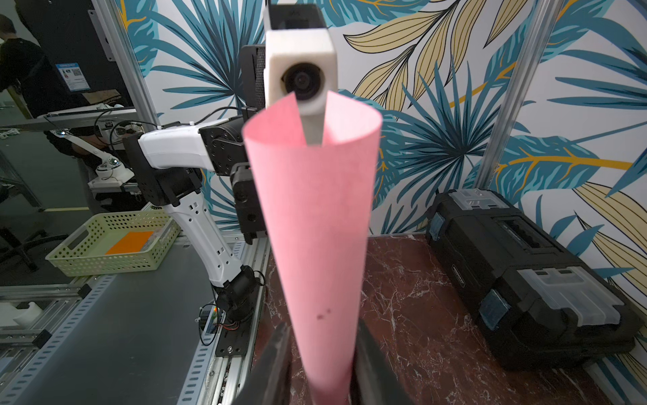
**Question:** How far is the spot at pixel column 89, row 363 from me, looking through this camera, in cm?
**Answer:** roughly 51.4cm

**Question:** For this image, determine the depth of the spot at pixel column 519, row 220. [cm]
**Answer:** roughly 57.7cm

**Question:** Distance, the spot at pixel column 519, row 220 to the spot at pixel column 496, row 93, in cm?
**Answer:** roughly 33.1cm

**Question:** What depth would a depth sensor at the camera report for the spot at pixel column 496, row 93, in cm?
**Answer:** roughly 63.4cm

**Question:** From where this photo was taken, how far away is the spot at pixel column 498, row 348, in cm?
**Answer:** roughly 47.9cm

